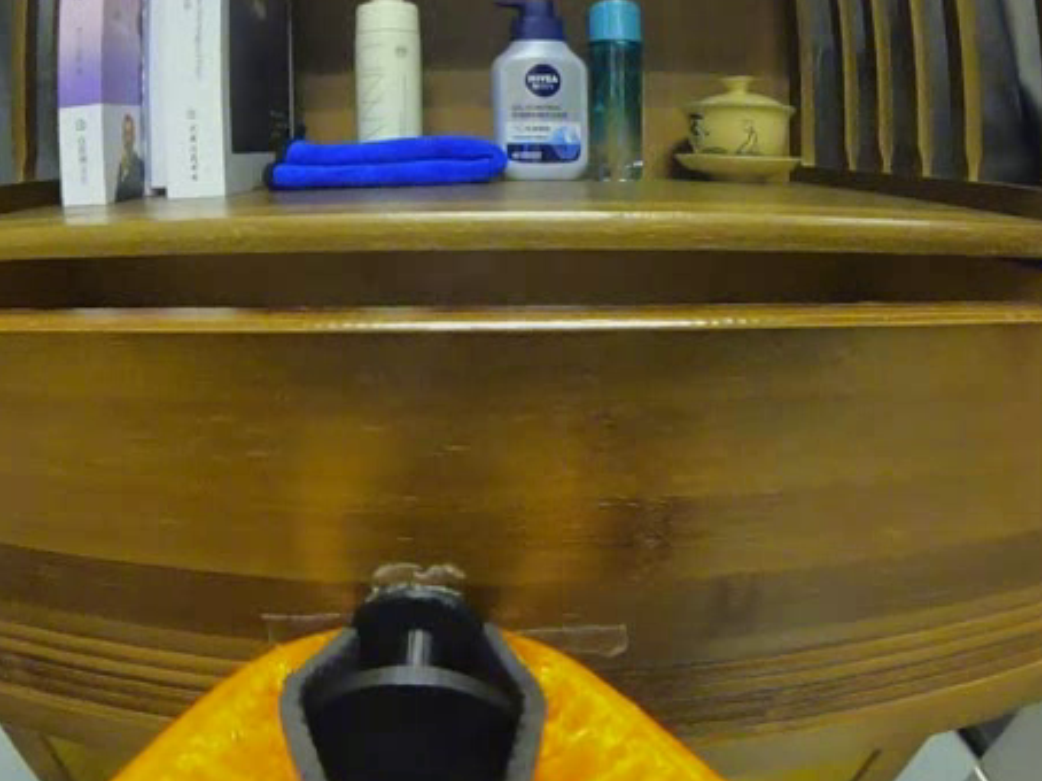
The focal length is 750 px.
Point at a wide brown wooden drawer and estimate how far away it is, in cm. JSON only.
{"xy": [462, 474], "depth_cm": 13.8}
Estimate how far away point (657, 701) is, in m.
0.150
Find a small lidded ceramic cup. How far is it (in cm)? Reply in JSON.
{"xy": [740, 125], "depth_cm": 45.1}
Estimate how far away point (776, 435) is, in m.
0.133
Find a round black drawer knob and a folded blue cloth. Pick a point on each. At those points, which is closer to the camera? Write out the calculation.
Round black drawer knob: pixel (416, 701), depth ≈ 10.7 cm
Folded blue cloth: pixel (391, 161), depth ≈ 41.6 cm
Comparison: 10.7 < 41.6
Closer: round black drawer knob
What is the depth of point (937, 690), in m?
0.149
